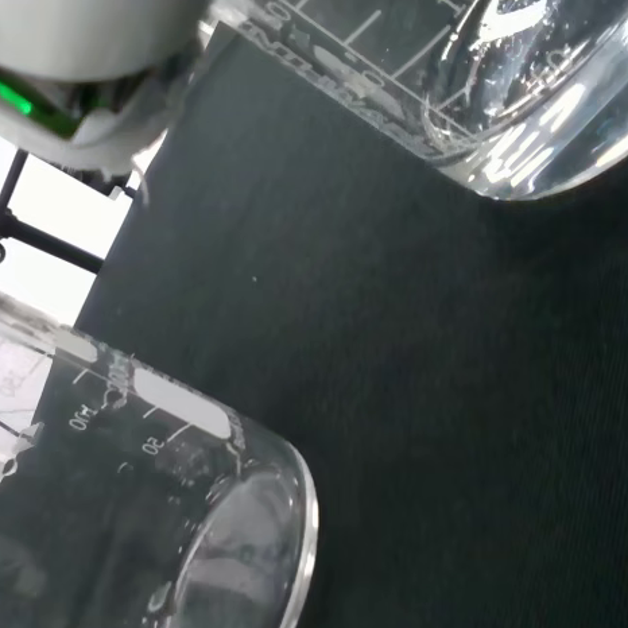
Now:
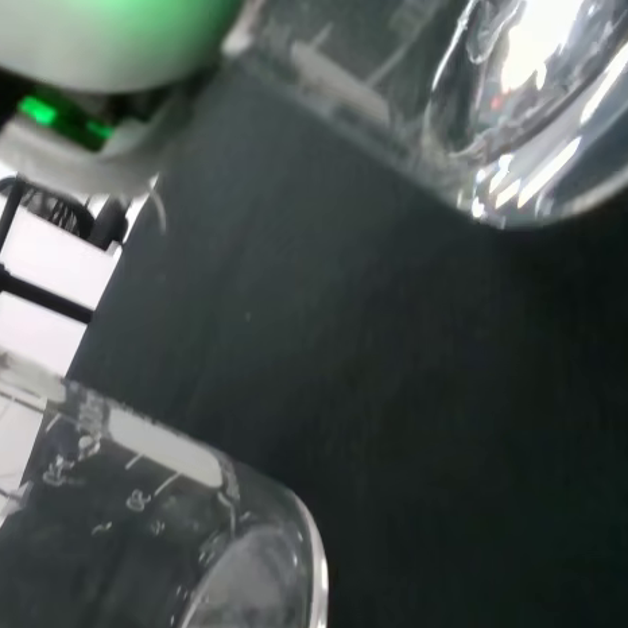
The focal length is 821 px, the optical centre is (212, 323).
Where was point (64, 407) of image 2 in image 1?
[95, 366]
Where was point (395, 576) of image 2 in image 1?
[377, 517]
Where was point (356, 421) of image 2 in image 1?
[350, 381]
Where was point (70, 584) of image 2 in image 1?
[95, 515]
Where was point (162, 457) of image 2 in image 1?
[176, 410]
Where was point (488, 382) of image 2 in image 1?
[467, 352]
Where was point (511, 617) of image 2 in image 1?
[472, 554]
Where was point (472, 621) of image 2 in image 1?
[439, 557]
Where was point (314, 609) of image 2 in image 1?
[305, 543]
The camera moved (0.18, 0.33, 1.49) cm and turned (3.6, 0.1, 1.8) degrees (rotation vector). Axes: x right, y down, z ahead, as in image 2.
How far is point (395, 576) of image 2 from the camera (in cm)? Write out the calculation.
Match in image 1: (377, 517)
Lens distortion: small
With the camera's turn undone = (377, 517) rotated by (-3.6, -0.1, -1.8) degrees = (385, 567)
Shift in x = 385 - 395 = -10 px
Pixels from centre = 385 - 212 = 173 px
Depth = (focal length × move right - pixels from centre × move ahead) / shift = (821 × 0.18 - 173 × 1.49) / (-10) = (147.78 - 257.77) / (-10) = -109.99 / (-10) = 11.0 cm
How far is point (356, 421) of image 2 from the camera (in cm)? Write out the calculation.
Match in image 1: (350, 381)
Lens distortion: small
With the camera's turn undone = (350, 381) rotated by (-3.6, -0.1, -1.8) degrees = (352, 429)
Shift in y = 429 - 421 = 8 px, too small to triangulate
Depth by eye ≈ 14.7 cm
